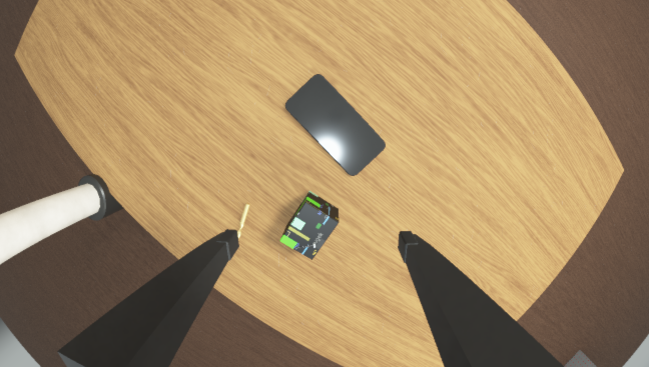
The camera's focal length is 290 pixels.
Input: Depth reading at the box at (x=310, y=225) in millimeters?
Output: 382 mm
Input: Next, the distance between the point at (x=601, y=292) and the box at (x=310, y=225). Answer in millimeters.
Output: 2514 mm
Input: Is the point at (x=355, y=322) set back farther from the camera than the phone at (x=335, y=124)? Write 1 for yes and 0 for no.
Output: 1
Input: Need the closer of the point at (x=235, y=275) and the point at (x=211, y=304) to the camera.
Output: the point at (x=235, y=275)
Input: What's the z-distance of the point at (x=362, y=245) from the camera in millimeters?
Output: 454 mm
Input: What depth would a depth sensor at the camera report for the point at (x=601, y=292) in millimeters?
Output: 1404 mm
